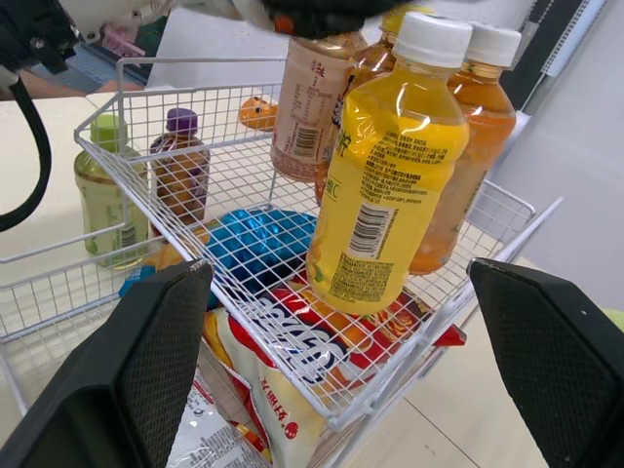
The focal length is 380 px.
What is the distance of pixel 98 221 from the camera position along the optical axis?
1.183ft

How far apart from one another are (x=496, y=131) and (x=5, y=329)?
1.307ft

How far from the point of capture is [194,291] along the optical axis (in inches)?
3.47

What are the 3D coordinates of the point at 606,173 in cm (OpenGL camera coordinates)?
(51.0, 11.0, -65.5)

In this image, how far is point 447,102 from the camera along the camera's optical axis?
17.1 centimetres

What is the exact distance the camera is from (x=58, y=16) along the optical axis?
0.21 metres

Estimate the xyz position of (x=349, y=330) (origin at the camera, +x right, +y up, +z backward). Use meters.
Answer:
(0.028, -0.073, -0.297)

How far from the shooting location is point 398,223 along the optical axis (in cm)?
18.8

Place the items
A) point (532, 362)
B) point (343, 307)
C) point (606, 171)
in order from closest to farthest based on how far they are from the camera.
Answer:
point (532, 362), point (343, 307), point (606, 171)

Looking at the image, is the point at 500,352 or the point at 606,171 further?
the point at 606,171

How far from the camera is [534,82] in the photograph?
681mm

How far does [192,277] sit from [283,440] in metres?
0.21

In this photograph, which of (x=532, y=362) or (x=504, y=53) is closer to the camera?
(x=532, y=362)

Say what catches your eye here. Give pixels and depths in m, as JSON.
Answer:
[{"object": "brown bottle", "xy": [180, 170], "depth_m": 0.381}, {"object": "green bottle", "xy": [105, 191], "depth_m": 0.341}]

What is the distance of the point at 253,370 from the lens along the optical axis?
0.916 ft

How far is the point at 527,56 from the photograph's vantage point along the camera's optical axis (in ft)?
2.20

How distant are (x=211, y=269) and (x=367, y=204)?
0.331 ft
